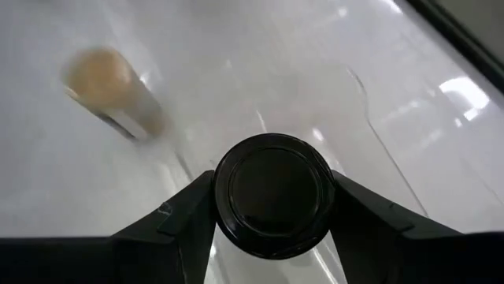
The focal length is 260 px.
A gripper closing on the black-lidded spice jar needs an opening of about 42 millimeters.
